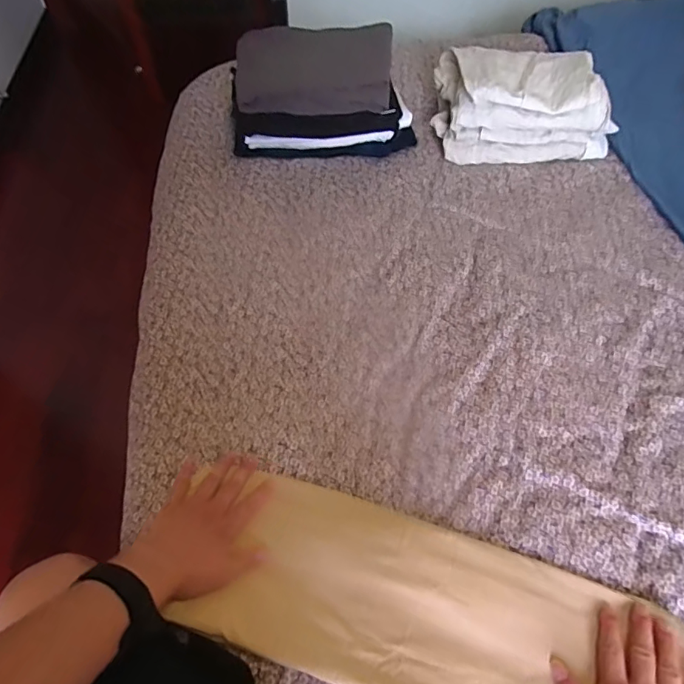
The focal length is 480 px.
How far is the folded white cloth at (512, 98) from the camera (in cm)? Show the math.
Opposite edges: (430, 125), (615, 125)
Physical span ≈ 32.9 cm
Span in pixels = 615 - 430 = 185 px
Distance from the camera = focal length * physical span / span in pixels = 480 * 32.9 / 185 = 85.4 cm
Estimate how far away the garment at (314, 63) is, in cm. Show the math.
Opposite edges: (235, 73), (391, 66)
Physical span ≈ 25.0 cm
Span in pixels = sqrt((391 - 235)^2 + (73 - 66)^2) = 156 px
Distance from the camera = focal length * physical span / span in pixels = 480 * 25.0 / 156 = 76.9 cm
